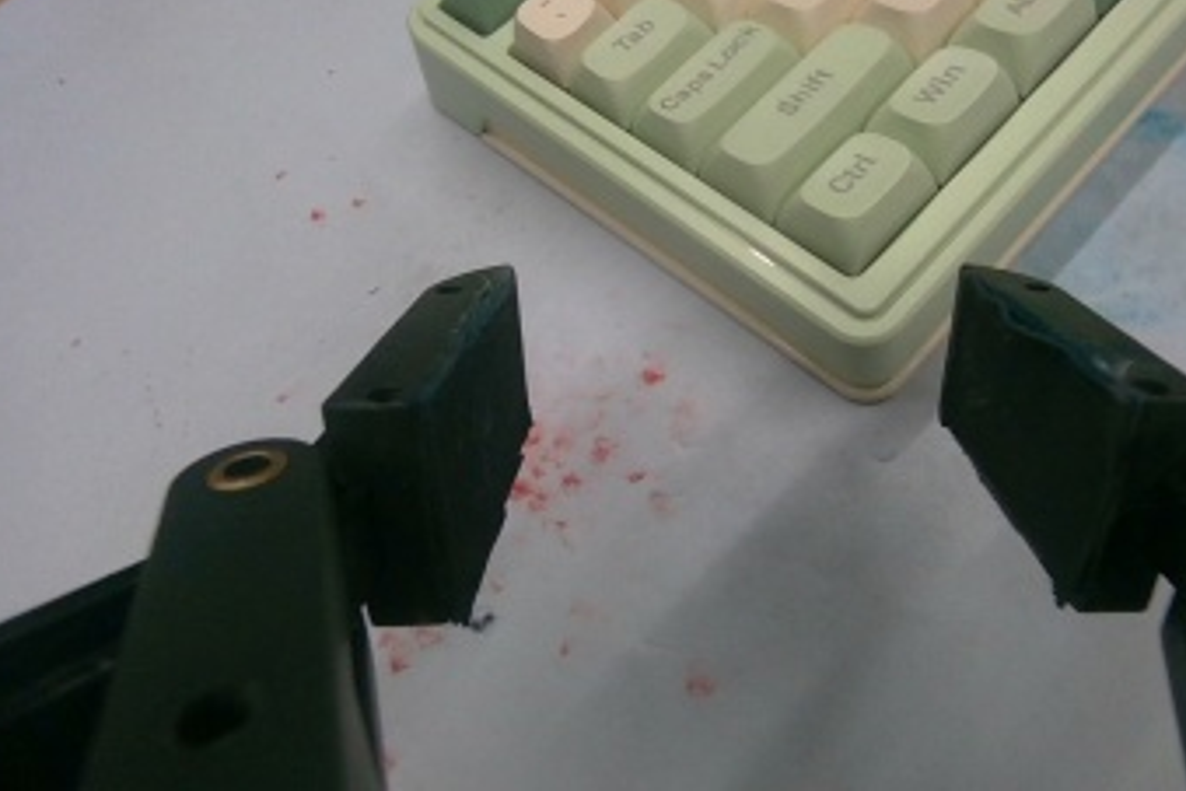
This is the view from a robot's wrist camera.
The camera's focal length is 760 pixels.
Is the width of the Ctrl key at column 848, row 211 too great for fingers that open to 5 centimetres? Return a boolean.
False
So if the keyboard at column 827, row 117 were to go to where the Ctrl key at column 848, row 211 is, what's that move in the camera's left/right, up/down and forward/back? Answer in centimeters. Count right and up and forward as positive.
(+0.2, -1.9, -1.0)
